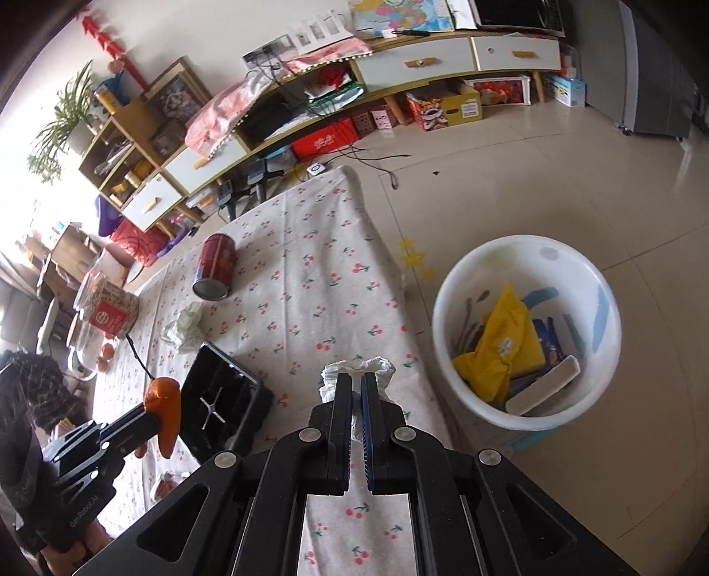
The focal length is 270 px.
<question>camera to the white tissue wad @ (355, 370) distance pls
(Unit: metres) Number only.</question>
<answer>0.127</answer>
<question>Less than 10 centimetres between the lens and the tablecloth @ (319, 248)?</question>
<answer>no</answer>
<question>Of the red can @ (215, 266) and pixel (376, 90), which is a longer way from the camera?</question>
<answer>pixel (376, 90)</answer>
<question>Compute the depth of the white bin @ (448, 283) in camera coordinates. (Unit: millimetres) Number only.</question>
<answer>251</answer>
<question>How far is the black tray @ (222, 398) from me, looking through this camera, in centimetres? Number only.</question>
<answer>24.7</answer>
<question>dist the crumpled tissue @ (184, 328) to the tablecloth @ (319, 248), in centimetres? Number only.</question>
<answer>19.0</answer>
